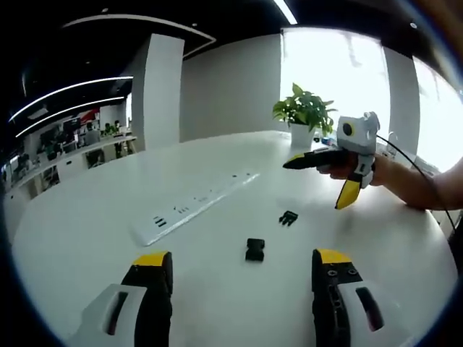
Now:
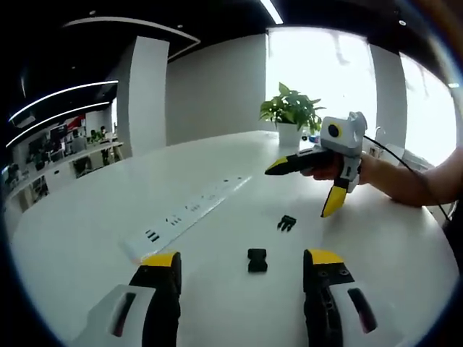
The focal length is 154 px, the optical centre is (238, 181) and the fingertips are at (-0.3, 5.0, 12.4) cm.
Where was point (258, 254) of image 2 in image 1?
[256, 243]
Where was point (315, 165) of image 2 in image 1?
[331, 162]
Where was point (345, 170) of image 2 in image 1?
[359, 166]
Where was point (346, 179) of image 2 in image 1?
[360, 174]
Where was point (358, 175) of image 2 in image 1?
[372, 172]
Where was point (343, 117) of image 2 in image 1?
[356, 116]
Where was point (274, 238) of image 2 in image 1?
[276, 233]
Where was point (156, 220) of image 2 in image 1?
[164, 208]
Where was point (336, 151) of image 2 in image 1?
[351, 150]
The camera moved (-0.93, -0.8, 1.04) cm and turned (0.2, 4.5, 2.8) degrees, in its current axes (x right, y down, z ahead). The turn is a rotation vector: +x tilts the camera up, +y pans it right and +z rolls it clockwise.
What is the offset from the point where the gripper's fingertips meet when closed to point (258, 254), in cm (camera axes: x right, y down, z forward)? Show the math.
Same point in image 1: (256, 243)
Lens distortion: too large to triangulate
Estimated depth ≈ 15.4 cm
Right of the camera ≈ 2.1 cm
Down from the camera ≈ 7.9 cm
Offset = (right, down, depth) - fingertips = (2.1, 7.9, 15.4) - (-0.3, 5.0, 12.4) = (2.4, 2.9, 3.0) cm
If I closed now, would that point be between the fingertips? no
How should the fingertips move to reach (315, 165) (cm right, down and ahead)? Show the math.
Same point in image 1: (331, 162)
Lens distortion: too large to triangulate
Estimated depth ≈ 26.6 cm
Right of the camera ≈ 14.6 cm
Down from the camera ≈ -3.2 cm
Offset = (right, down, depth) - fingertips = (14.6, -3.2, 26.6) - (-0.3, 5.0, 12.4) = (14.9, -8.2, 14.2) cm
If I closed now, would that point be between the fingertips? no
